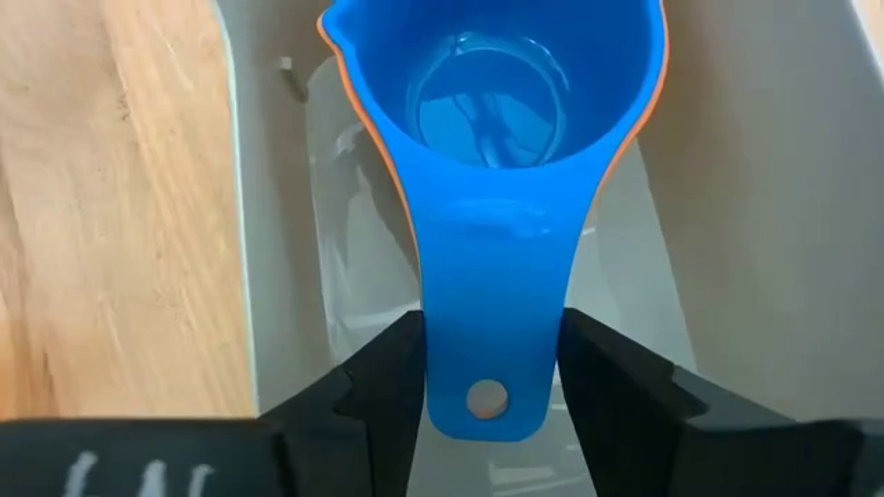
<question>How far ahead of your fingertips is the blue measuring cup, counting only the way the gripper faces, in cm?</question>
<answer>3.8 centimetres</answer>
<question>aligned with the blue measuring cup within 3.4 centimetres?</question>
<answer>no</answer>
